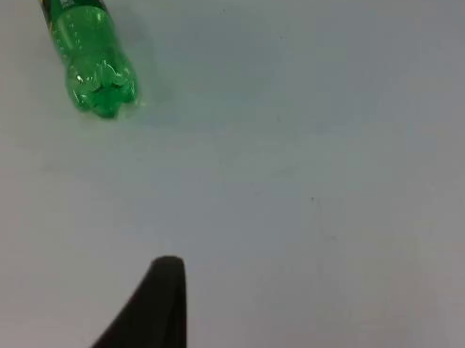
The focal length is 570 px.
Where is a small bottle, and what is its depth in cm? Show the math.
Pixel: (84, 38)
Edge pixels: (54, 43), (111, 19)
Apparent size = sqrt((111 - 54)**2 + (43 - 19)**2) = 62 px
Real size ~ 5.8 cm
Distance = focal length * real size / apparent size = 570 * 5.8 / 62 = 53.3 cm
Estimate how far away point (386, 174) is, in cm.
47.9
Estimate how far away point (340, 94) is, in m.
0.538
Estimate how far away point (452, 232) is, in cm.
44.2
